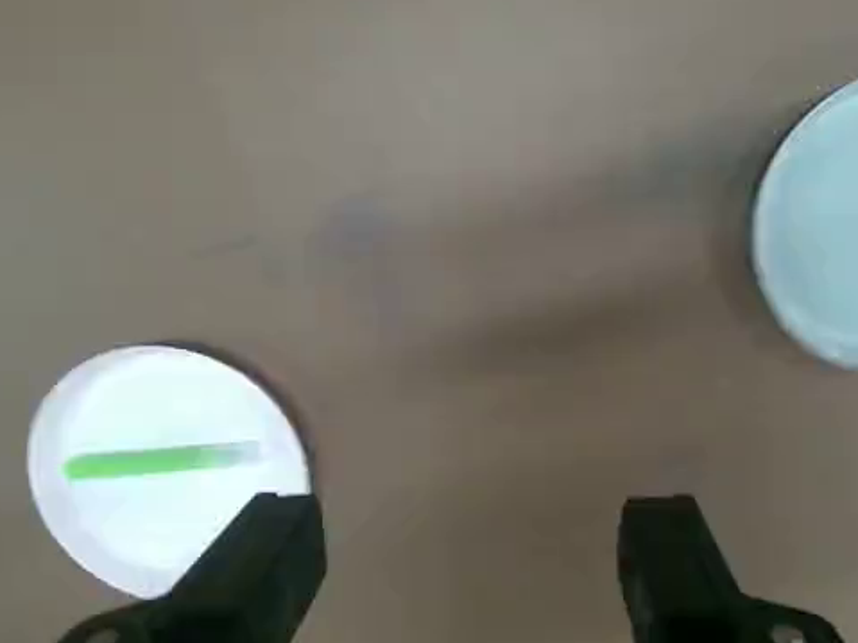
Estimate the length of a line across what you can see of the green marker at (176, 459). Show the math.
Real size: about 13.2 cm
Edge pixels: (63, 468), (256, 454)
Size in pixels = sqrt((256 - 63)^2 + (468 - 454)^2) = 194 px
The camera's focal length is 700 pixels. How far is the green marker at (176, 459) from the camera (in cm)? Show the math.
Distance = focal length * real size / size in pixels = 700 * 13.2 / 194 = 47.6 cm
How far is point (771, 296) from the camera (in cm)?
42.8
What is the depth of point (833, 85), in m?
0.417
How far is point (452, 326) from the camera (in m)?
0.449
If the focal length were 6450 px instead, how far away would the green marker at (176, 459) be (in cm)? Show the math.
Distance = focal length * real size / size in pixels = 6450 * 13.2 / 194 = 438.9 cm
